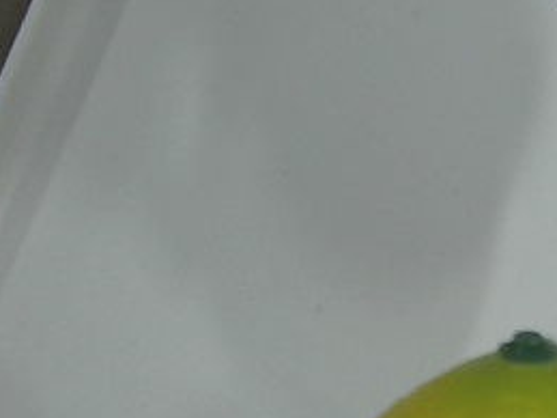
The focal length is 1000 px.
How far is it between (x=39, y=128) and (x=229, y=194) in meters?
0.046

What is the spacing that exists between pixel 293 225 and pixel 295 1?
5.3 cm

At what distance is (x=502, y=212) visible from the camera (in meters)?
0.234

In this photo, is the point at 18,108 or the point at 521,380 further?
the point at 18,108

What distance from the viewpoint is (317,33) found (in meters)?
0.233

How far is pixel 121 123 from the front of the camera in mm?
242

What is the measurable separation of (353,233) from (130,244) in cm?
5.3

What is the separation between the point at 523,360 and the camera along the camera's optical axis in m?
0.152

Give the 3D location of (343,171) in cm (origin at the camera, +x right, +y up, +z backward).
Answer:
(1.5, 0.9, -23.7)

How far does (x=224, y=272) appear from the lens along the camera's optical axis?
9.60 inches

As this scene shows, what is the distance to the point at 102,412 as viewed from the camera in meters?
0.252

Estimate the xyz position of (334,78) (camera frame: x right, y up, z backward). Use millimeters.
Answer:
(13, 31, -234)

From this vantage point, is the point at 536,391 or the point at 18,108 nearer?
the point at 536,391

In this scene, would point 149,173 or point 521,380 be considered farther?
point 149,173

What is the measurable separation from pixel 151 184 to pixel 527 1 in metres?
0.099

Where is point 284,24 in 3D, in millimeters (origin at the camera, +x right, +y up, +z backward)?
(1, 43, -234)

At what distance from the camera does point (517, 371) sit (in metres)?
0.147

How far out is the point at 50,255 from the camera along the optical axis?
0.248 meters

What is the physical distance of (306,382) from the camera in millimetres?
245

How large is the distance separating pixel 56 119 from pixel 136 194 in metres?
0.025

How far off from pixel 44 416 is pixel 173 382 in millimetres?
32
